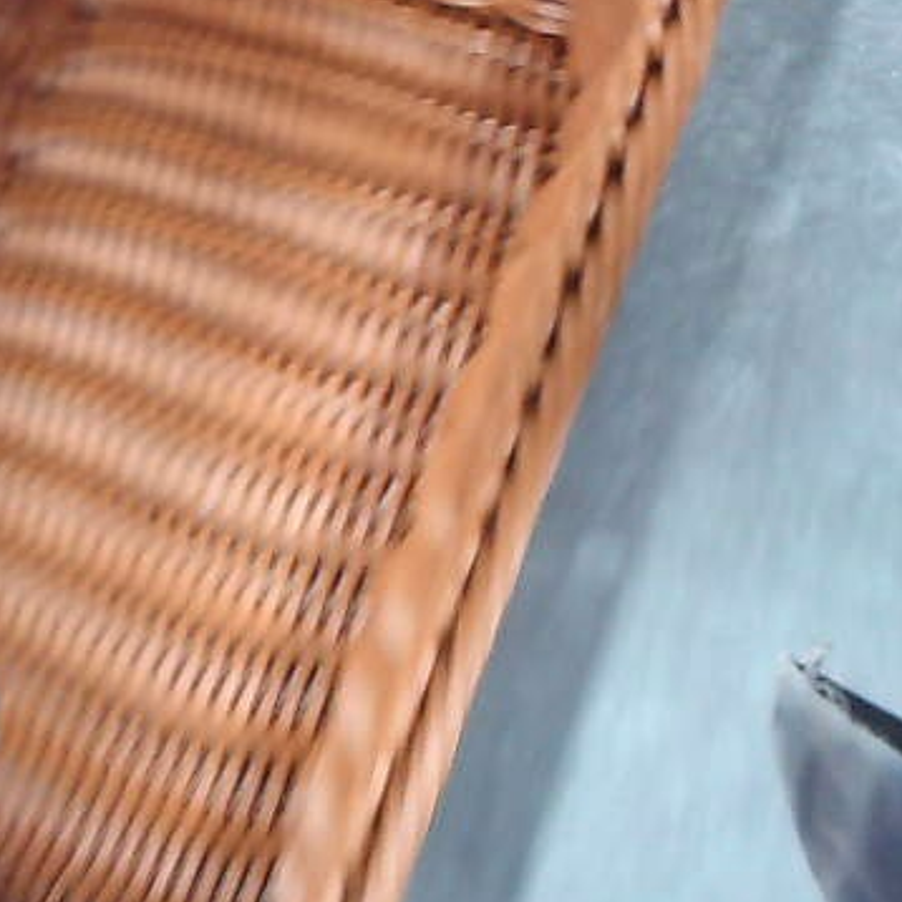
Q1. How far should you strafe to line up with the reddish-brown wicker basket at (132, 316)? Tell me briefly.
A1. From here, 0.065 m left.

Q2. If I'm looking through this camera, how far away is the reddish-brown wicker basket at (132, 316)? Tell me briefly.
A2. The depth is 0.272 m.

